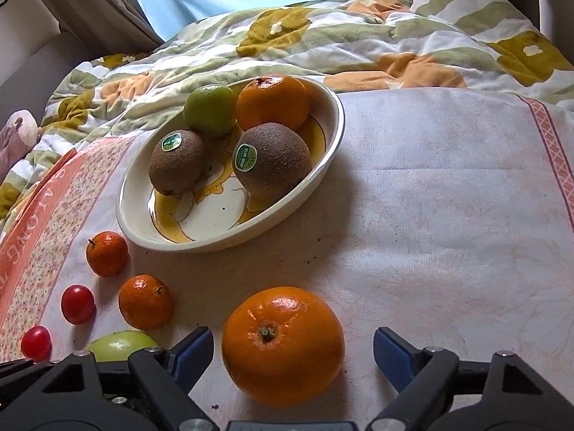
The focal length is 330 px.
| true width of the orange at [285, 338] | 0.057 m |
| range to the bowl | 0.244 m |
| farther object (the kiwi at [177, 161] | the orange at [285, 338]) | the kiwi |
